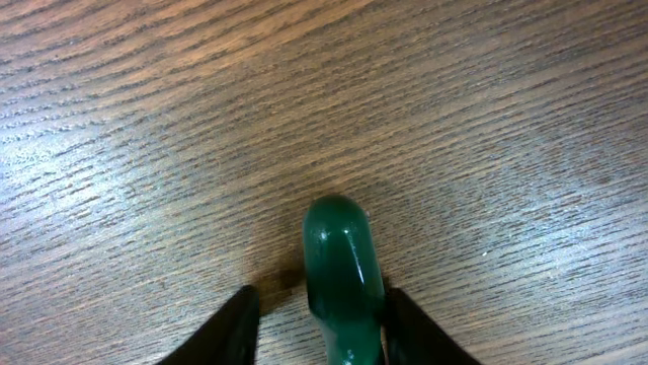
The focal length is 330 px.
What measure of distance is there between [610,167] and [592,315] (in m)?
0.046

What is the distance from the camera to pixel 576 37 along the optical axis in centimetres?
8.2

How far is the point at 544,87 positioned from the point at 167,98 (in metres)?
0.098

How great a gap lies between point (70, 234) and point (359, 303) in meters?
0.084

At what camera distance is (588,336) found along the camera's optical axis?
0.328 feet

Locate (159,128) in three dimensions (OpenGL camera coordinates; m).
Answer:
(-0.043, 0.014, -0.087)

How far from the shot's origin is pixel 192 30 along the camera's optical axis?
8.2 centimetres

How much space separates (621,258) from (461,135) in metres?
0.061

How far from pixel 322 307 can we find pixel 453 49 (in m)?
0.073

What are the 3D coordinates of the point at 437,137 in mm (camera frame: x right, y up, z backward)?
(31, 12, -87)

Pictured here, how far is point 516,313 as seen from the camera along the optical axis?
0.323 feet

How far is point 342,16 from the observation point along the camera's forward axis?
81 millimetres

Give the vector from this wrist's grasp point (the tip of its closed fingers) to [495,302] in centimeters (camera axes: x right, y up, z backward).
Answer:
(5.2, -0.1, -0.3)

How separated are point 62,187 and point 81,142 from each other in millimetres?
14

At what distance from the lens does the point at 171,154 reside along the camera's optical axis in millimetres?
88

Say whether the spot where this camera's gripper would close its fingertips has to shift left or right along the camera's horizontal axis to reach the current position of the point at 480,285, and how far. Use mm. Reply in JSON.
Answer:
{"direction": "right", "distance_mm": 47}

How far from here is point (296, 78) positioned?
8.4 cm

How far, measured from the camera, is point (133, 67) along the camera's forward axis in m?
0.084

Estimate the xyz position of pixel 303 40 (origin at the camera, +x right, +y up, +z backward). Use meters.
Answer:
(-0.004, 0.035, -0.082)

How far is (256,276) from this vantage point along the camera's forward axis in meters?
0.096

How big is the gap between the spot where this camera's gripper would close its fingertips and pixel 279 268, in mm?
15
